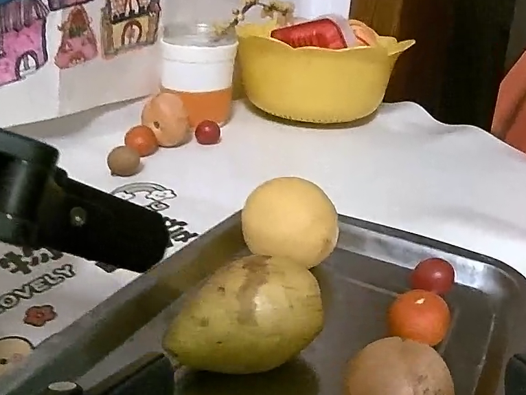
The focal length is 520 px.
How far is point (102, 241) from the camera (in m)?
0.127
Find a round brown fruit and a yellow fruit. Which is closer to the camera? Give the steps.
Round brown fruit: pixel (399, 390), depth ≈ 19.6 cm
Yellow fruit: pixel (289, 216), depth ≈ 29.3 cm
Compare the depths: 19.6 < 29.3
Closer to the camera: round brown fruit
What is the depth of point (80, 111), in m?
0.451
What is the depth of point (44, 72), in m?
0.397
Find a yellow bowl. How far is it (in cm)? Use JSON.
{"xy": [319, 86], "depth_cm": 53.0}
